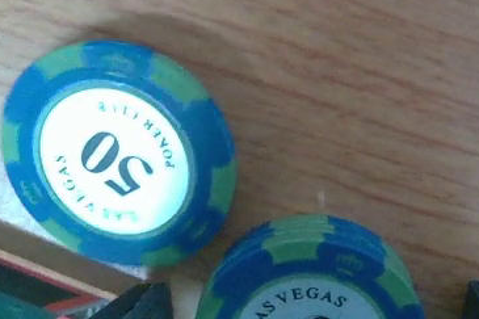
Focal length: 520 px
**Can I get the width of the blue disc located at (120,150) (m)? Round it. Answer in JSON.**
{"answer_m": 0.04}

